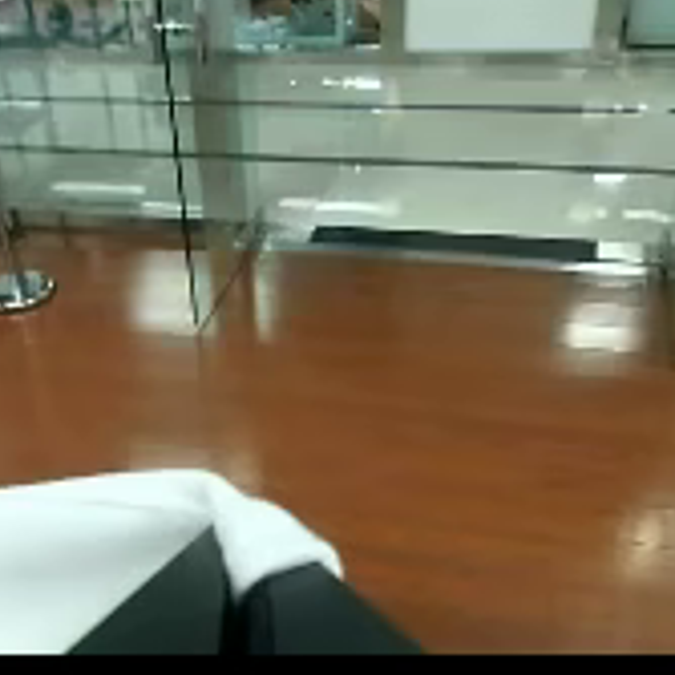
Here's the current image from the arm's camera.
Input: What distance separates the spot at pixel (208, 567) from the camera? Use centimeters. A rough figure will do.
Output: 16 centimeters.
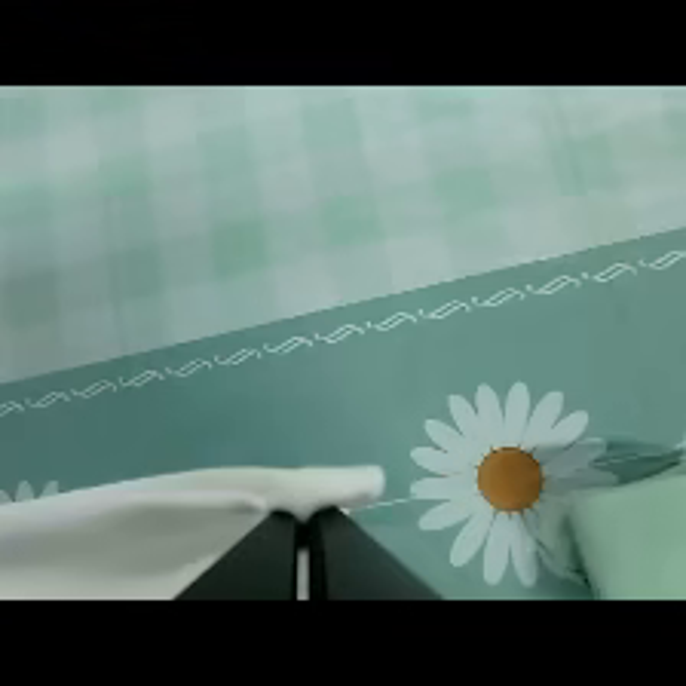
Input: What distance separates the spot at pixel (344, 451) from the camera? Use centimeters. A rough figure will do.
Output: 45 centimeters.
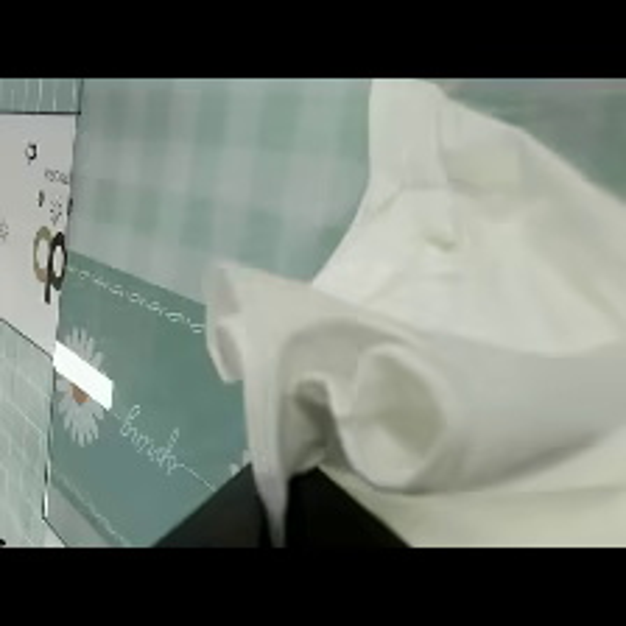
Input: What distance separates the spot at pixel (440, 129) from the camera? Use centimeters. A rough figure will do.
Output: 32 centimeters.
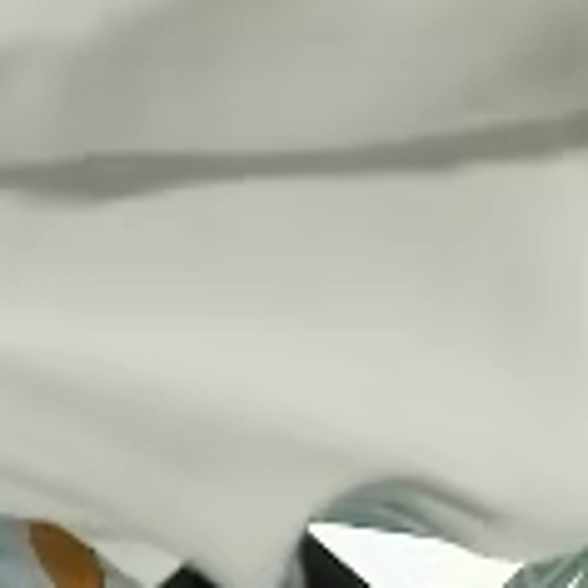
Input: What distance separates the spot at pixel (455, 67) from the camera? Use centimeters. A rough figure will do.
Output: 21 centimeters.
